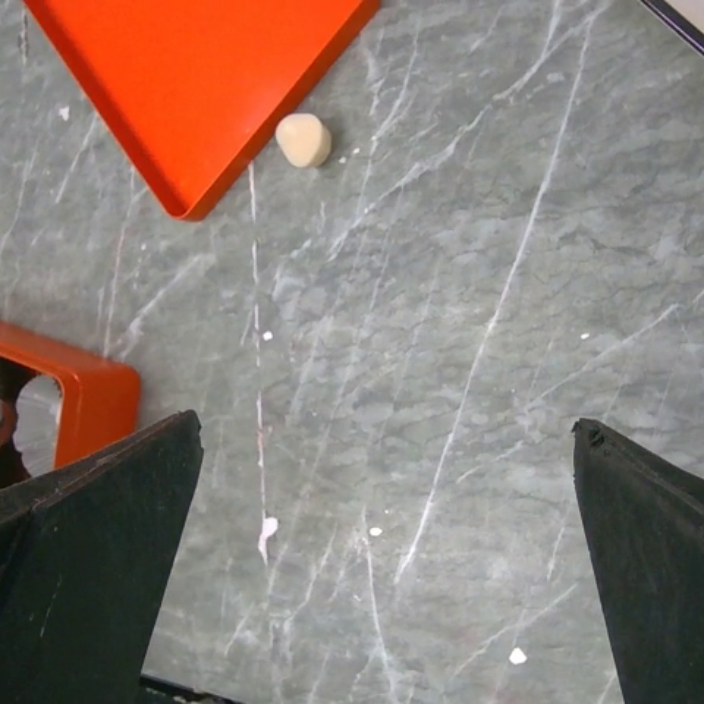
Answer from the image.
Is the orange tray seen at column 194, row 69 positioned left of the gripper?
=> yes
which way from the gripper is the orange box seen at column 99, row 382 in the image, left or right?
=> left
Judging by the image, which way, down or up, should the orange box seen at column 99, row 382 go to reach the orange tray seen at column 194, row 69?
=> up
